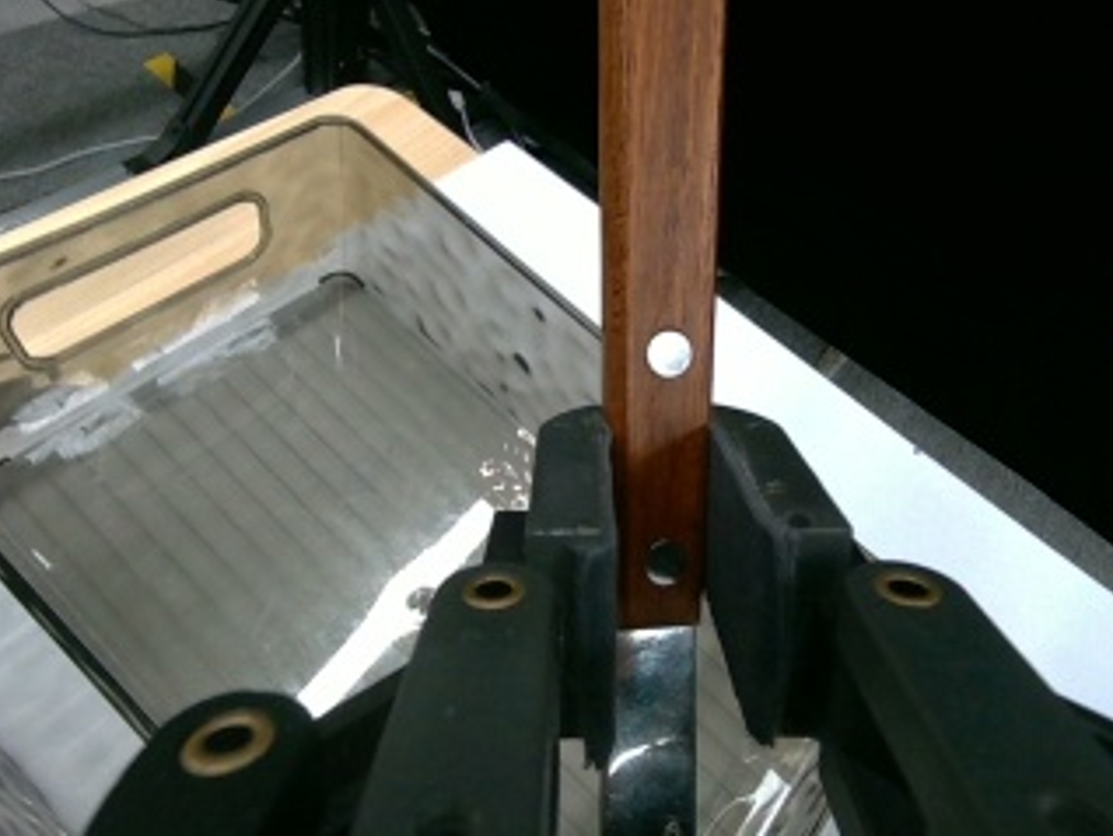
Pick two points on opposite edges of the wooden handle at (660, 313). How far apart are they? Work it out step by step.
True size ≈ 1.2 cm
Edges: (603, 313), (712, 313)
Size in the image = 712 - 603 = 109 px
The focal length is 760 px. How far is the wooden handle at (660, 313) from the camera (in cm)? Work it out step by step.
Distance = focal length · true size / size in the image = 760 · 1.2 / 109 = 8.4 cm
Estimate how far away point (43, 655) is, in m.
0.217
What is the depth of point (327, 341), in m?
0.294
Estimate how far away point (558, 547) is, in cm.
7.3
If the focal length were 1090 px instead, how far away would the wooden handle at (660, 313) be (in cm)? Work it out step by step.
Distance = focal length · true size / size in the image = 1090 · 1.2 / 109 = 12.0 cm
